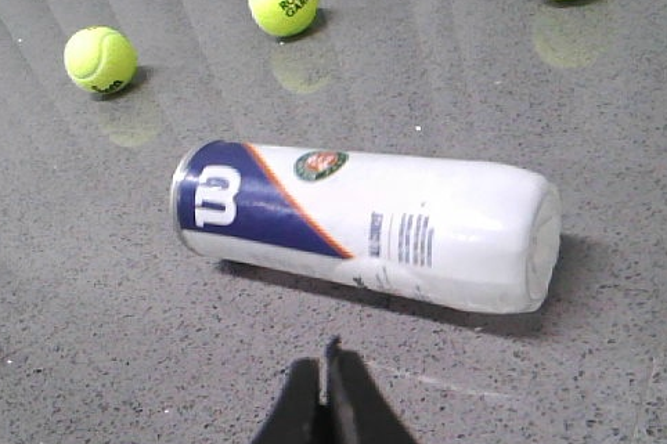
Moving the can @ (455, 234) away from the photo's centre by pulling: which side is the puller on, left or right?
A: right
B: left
A
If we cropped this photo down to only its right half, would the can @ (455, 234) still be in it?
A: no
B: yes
B
